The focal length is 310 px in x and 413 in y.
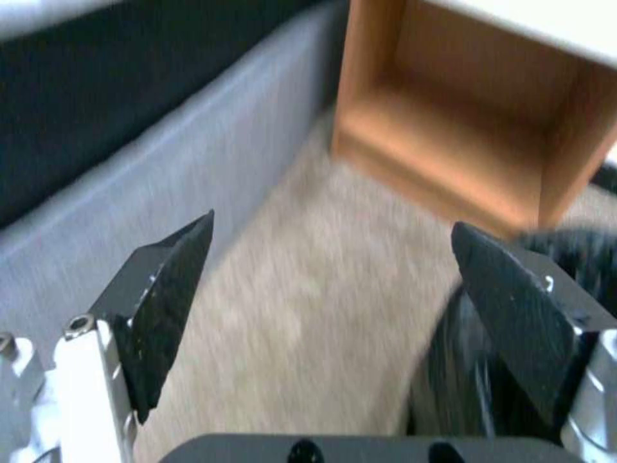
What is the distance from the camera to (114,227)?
0.319 m

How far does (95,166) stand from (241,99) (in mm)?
203

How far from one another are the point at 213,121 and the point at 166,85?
6.8cm

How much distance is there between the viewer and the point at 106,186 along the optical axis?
30.8cm

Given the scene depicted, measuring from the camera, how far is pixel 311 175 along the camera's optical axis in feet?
2.202

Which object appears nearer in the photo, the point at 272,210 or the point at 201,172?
the point at 201,172

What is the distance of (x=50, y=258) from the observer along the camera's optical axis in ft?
0.911

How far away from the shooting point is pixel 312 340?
0.467m

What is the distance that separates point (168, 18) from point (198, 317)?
30.1cm

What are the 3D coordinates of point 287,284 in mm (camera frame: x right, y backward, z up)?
(-33, -517, -67)

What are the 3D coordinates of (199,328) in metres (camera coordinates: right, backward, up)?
(-0.158, -0.461, -0.109)

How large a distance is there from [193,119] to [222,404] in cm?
27.3

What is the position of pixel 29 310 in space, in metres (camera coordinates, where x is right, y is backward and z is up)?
(-0.237, -0.266, -0.052)

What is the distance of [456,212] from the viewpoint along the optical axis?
58.6 cm

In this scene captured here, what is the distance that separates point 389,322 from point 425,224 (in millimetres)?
203

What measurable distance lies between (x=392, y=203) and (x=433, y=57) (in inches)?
12.65

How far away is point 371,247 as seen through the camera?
0.576 meters

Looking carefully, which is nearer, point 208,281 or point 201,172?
point 201,172

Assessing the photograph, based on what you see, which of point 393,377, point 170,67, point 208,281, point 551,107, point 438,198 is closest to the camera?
point 170,67

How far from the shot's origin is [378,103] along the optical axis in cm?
71.5

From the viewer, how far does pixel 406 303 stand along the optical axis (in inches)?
20.40

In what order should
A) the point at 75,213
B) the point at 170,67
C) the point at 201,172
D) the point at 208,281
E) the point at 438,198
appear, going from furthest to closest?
the point at 438,198
the point at 208,281
the point at 201,172
the point at 170,67
the point at 75,213
